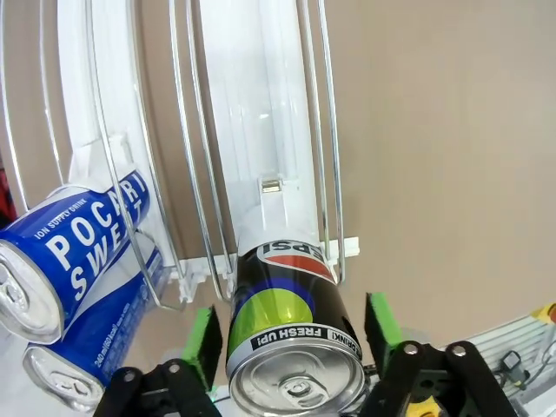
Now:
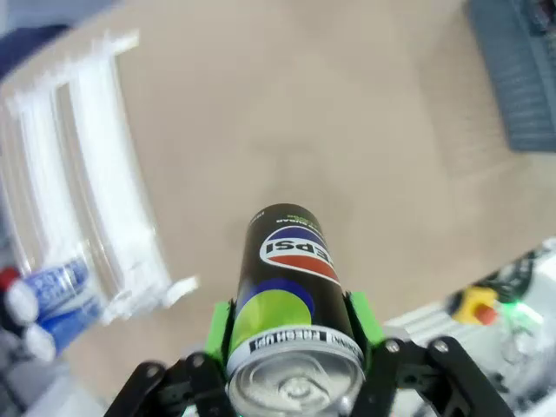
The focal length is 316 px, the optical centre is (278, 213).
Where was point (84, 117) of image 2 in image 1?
out of view
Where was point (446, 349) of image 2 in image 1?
on the gripper
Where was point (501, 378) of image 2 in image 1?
[529, 374]
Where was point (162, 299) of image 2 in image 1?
hidden
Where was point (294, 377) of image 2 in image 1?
moved
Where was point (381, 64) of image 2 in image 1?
out of view
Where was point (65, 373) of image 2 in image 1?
hidden
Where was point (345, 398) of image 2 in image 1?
moved
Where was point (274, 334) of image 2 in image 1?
moved
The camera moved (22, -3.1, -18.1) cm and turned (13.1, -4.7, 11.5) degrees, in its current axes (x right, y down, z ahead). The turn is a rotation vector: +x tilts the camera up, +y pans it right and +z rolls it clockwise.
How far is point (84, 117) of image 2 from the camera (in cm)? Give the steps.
Same point in image 1: out of view, so can't triangulate
Estimated depth ≈ 38.0 cm
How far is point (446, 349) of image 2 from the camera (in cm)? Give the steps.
Same point in image 1: it moves with the camera, so can't triangulate
Estimated depth ≈ 9.1 cm
